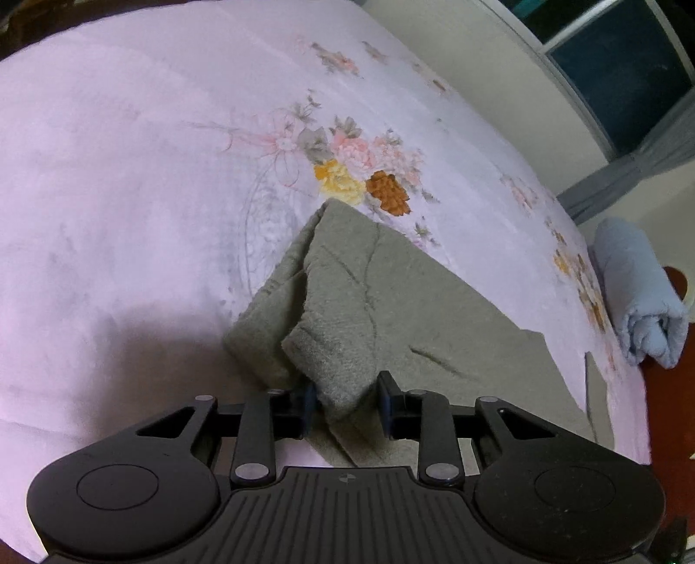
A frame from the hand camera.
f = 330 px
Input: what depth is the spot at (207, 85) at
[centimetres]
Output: 24.6 centimetres.
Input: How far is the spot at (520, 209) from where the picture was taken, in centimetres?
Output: 64.2 centimetres.
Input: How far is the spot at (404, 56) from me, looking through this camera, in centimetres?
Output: 78.5 centimetres.
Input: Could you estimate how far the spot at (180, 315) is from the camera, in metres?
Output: 0.160 metres.
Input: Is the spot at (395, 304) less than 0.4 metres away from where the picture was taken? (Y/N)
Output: Y.
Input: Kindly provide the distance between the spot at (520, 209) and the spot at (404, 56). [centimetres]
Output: 61.7 centimetres.
